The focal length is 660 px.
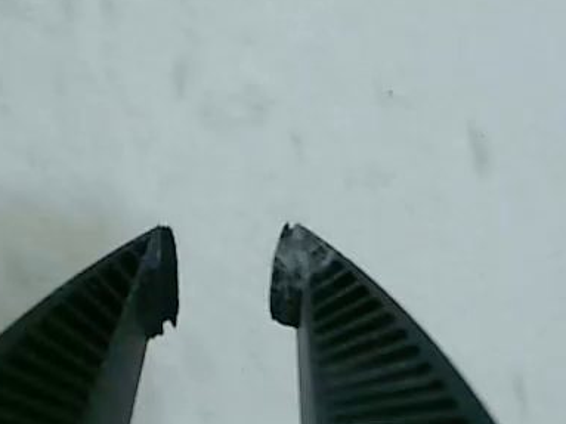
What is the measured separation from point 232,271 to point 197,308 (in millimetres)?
14

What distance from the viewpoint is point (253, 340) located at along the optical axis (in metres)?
0.180

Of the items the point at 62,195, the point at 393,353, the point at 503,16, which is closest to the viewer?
the point at 393,353

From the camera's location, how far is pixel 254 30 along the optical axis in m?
0.201

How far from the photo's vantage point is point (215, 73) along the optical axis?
0.194 metres

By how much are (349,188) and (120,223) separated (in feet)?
0.226

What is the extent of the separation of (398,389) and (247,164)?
10.4 centimetres

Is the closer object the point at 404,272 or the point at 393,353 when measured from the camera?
the point at 393,353

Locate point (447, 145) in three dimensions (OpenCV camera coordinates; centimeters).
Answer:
(5.2, -2.2, 21.8)

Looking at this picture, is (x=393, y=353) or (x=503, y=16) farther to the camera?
(x=503, y=16)

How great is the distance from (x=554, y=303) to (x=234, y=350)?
11.0 centimetres

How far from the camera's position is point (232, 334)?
0.178 m

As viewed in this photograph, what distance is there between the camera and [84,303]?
0.113 m

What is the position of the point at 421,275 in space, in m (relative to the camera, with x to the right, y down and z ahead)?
(0.041, 0.019, 0.205)

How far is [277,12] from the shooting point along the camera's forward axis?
8.07 inches

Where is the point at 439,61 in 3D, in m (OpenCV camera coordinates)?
(0.052, -0.051, 0.226)

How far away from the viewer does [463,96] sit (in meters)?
0.226

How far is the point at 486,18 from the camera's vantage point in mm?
240

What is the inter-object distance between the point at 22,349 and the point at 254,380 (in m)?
0.087

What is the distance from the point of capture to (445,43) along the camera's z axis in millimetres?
229

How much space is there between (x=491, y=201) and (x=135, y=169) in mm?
115

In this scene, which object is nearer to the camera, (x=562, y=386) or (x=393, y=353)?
(x=393, y=353)

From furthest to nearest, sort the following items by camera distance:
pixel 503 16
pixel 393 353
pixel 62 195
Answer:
pixel 503 16 > pixel 62 195 > pixel 393 353
